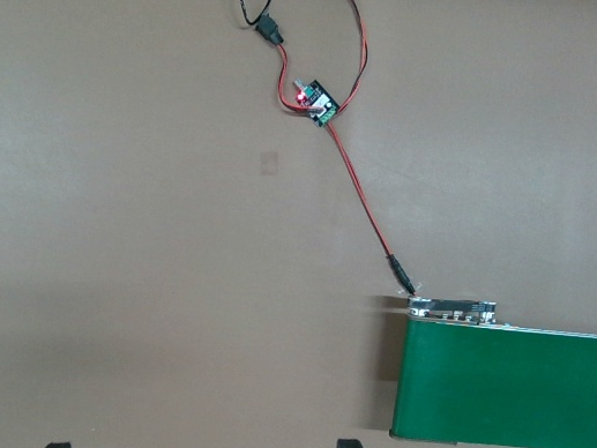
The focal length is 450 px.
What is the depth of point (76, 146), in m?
0.578
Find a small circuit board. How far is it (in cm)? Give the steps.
Pixel: (313, 95)
Opposite edges: (297, 80), (330, 118)
Size in the image = √((330 - 297)² + (118 - 80)²) = 50 px
True size ≈ 6.3 cm
Distance = focal length × true size / size in the image = 450 × 6.3 / 50 = 56.7 cm
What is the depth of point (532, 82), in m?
0.565
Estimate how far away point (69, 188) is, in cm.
58.5
